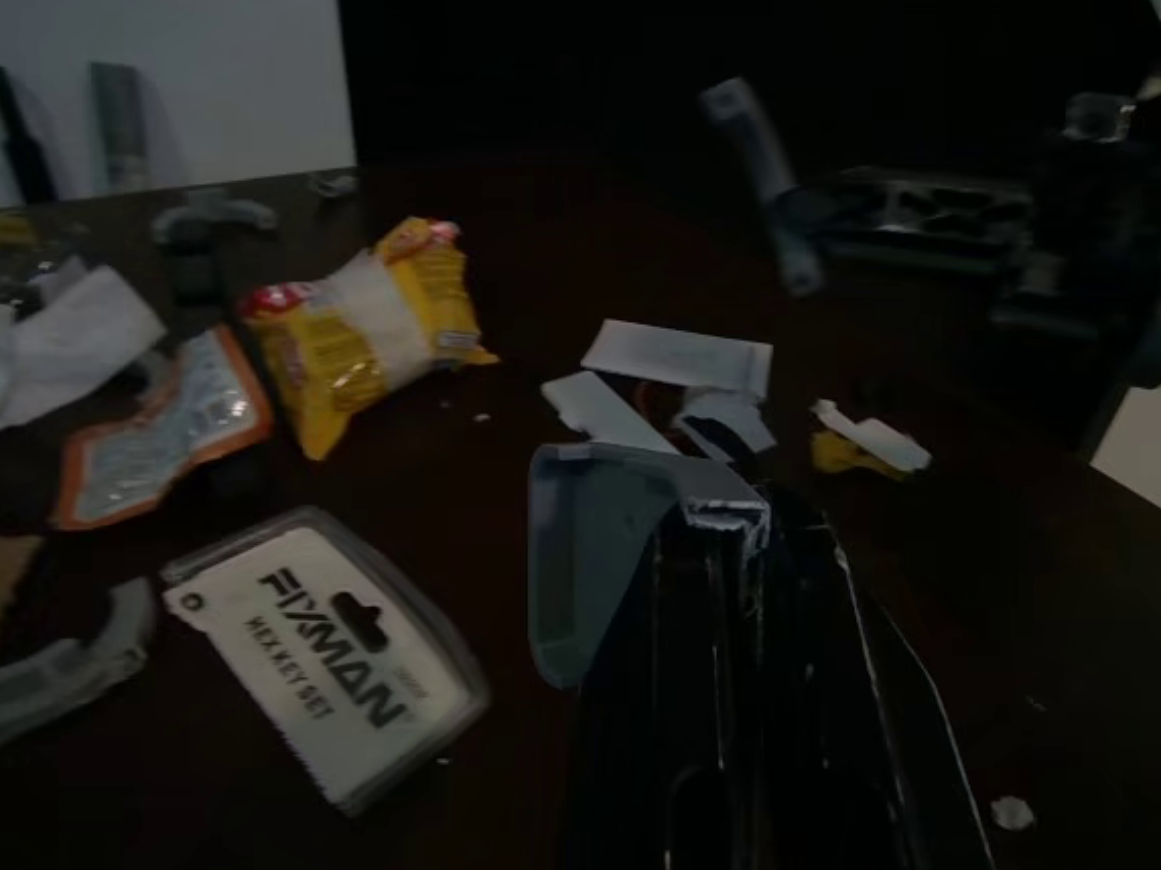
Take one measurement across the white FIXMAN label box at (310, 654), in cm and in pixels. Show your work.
Real span: about 5.7 cm
Opposite edges: (254, 701), (403, 578)
Span in the image = sqrt((403 - 254)^2 + (701 - 578)^2) = 193 px
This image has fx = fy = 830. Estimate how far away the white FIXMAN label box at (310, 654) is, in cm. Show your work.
Depth = focal length * real span / span in the image = 830 * 5.7 / 193 = 24.5 cm
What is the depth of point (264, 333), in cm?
34.6
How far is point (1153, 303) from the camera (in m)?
0.197
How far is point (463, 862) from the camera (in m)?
0.202
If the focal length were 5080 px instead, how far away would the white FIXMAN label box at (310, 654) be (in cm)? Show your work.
Depth = focal length * real span / span in the image = 5080 * 5.7 / 193 = 150.0 cm
